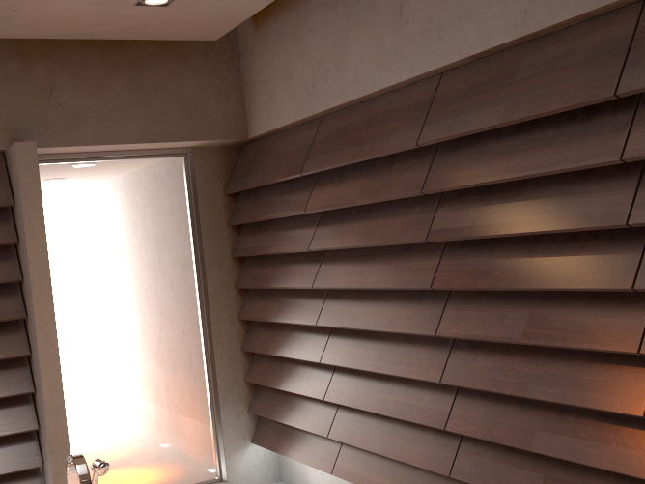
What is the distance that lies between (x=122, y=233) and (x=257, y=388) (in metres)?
1.24

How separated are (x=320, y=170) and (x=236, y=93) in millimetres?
1068

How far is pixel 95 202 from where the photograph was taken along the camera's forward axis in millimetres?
4778

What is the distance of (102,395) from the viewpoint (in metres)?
4.75

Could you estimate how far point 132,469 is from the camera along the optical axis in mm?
4812

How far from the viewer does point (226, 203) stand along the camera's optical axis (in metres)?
5.14

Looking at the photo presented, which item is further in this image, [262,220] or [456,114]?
[262,220]

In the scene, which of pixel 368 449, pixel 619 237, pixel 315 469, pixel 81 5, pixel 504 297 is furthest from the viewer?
pixel 315 469

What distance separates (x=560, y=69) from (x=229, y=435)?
3115 mm

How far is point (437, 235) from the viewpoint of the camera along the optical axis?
3365 mm

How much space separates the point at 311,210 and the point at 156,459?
71.2 inches

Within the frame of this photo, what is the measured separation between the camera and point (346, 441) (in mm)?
4130

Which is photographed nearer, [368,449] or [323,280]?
[368,449]

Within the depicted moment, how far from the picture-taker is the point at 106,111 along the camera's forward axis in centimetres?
455

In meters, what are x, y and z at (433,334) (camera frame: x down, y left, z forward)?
(0.37, -0.44, 3.44)

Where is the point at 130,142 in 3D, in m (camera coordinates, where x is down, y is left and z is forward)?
(-0.54, 1.04, 4.60)

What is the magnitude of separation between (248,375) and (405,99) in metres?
2.16

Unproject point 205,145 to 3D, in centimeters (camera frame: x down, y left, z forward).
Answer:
(-57, 69, 503)

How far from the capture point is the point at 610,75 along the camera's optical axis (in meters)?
2.62

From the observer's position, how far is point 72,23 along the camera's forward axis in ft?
13.0

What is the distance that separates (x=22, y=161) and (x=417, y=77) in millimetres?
1932

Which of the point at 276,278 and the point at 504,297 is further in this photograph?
the point at 276,278

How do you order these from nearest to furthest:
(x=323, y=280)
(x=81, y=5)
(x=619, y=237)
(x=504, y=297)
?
1. (x=619, y=237)
2. (x=504, y=297)
3. (x=81, y=5)
4. (x=323, y=280)
